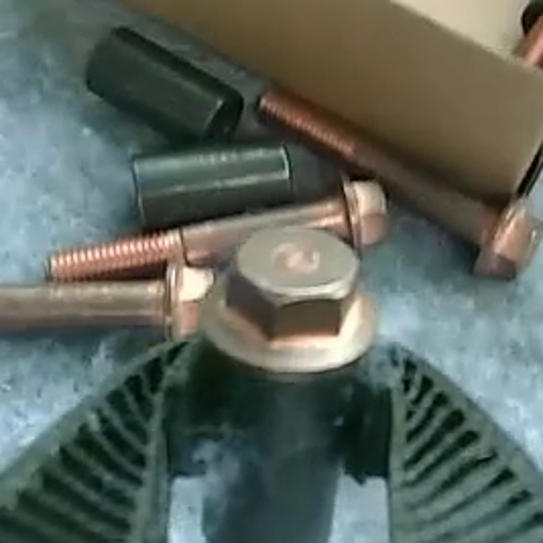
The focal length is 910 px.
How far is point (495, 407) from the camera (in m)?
0.193
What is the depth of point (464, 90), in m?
0.193
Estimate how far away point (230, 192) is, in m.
0.200
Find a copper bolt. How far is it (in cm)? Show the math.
Location: (354, 214)
Endpoints: (67, 249), (386, 210)
Size in the image = √((386 − 67)² + (249 − 210)²) = 321 px
Actual size ≈ 6.9 cm
Distance from the camera = focal length × actual size ÷ size in the image = 910 × 6.9 ÷ 321 = 19.6 cm
